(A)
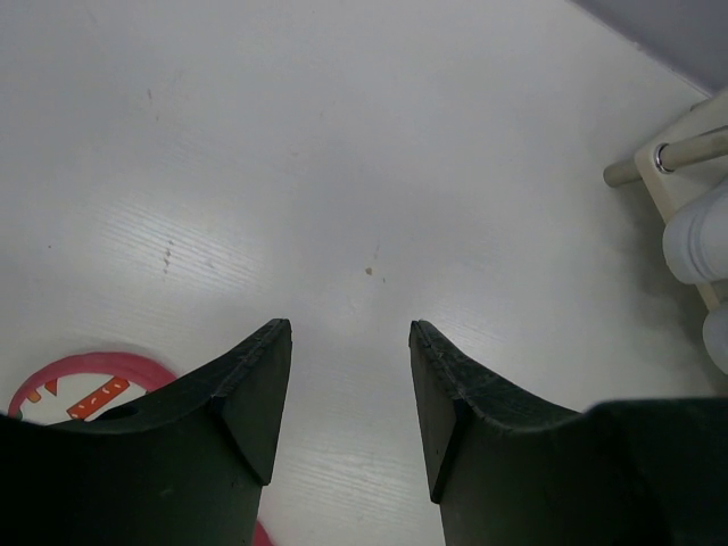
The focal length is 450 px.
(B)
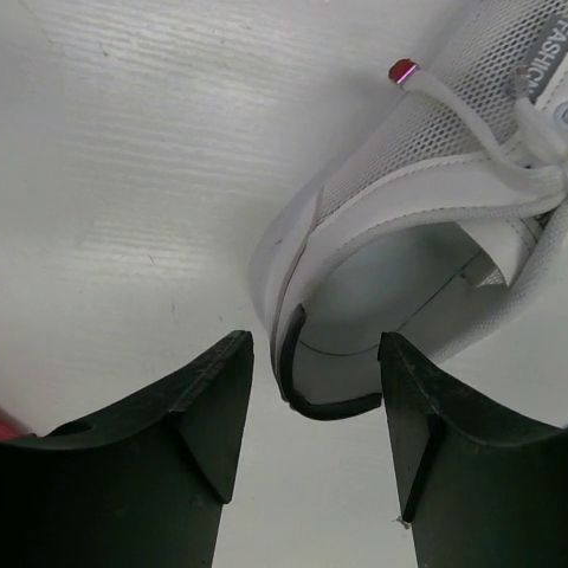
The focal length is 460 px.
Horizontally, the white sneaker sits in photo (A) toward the right.
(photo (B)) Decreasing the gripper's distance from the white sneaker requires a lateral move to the right.
